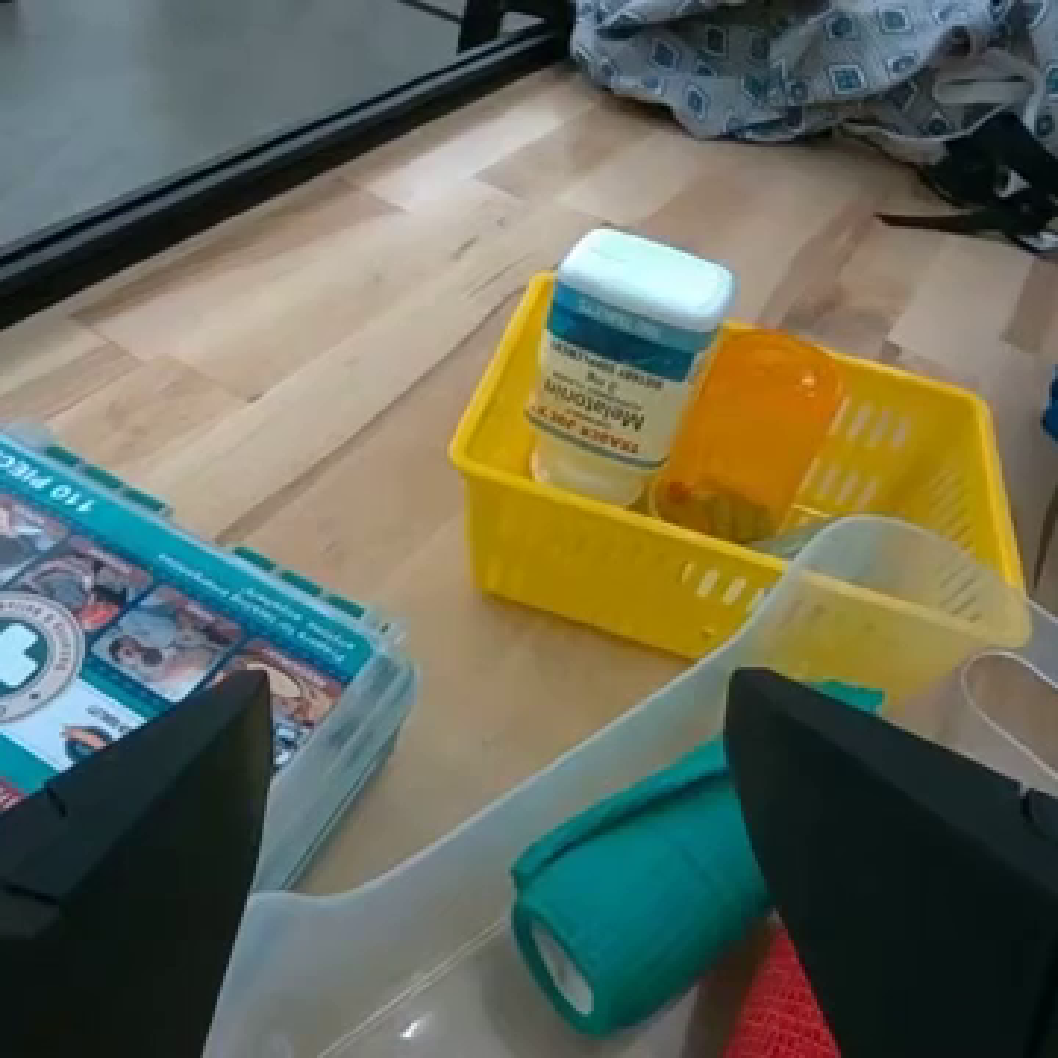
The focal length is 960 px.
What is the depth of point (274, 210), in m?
0.439
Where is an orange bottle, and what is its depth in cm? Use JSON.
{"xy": [759, 412], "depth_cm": 29.6}
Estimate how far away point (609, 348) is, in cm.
27.2
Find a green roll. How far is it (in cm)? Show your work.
Location: (642, 897)
Edges: (597, 807), (695, 978)
Apparent size = √((695 − 597)² + (978 − 807)²) = 197 px
Real size ≈ 4.0 cm
Distance from the camera = focal length × real size / apparent size = 960 × 4.0 / 197 = 19.5 cm
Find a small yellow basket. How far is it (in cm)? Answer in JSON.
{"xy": [571, 556], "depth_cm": 26.2}
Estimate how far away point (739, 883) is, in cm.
20.7
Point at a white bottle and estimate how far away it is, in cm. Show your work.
Location: (642, 295)
Edges: (543, 343), (691, 392)
Apparent size = √((691 − 543)² + (392 − 343)²) = 156 px
Real size ≈ 4.5 cm
Distance from the camera = focal length × real size / apparent size = 960 × 4.5 / 156 = 27.7 cm
